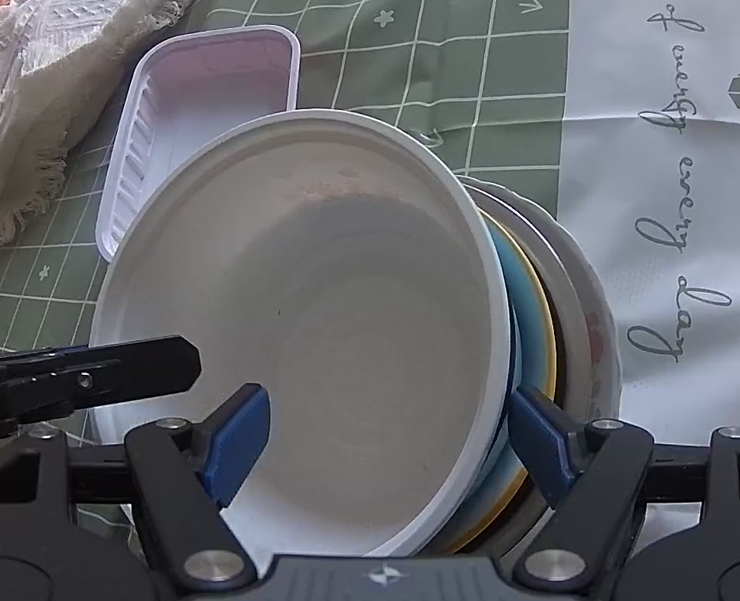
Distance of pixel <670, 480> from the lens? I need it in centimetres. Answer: 8.4cm.
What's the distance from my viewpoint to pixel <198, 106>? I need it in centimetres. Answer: 37.7cm, roughly.
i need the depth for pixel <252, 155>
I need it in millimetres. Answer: Somewhere near 176mm.
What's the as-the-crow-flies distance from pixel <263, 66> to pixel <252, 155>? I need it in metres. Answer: My estimate is 0.232m.
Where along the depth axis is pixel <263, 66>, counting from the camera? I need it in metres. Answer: Approximately 0.374m.
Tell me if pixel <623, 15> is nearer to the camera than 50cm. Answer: yes
